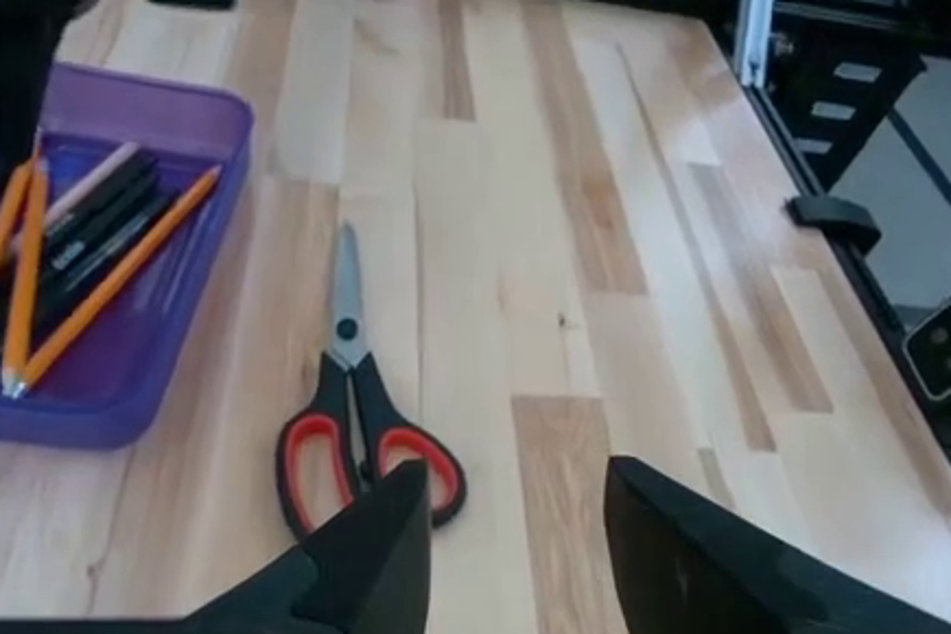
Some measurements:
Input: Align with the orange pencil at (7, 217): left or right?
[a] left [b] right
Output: [a] left
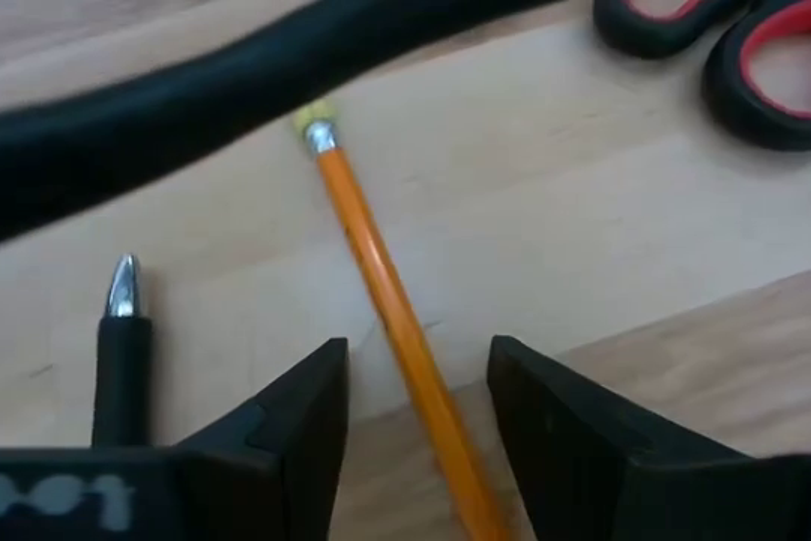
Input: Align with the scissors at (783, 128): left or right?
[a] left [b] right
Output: [b] right
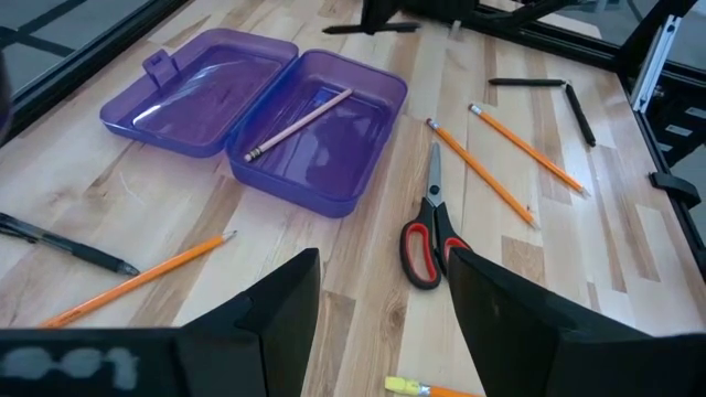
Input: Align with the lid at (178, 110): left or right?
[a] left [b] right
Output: [a] left
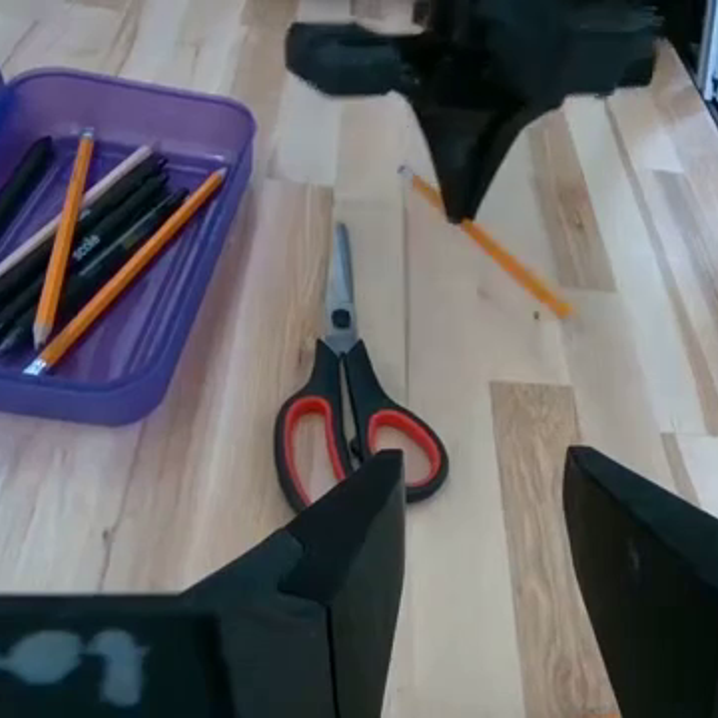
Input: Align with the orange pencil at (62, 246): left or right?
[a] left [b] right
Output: [a] left
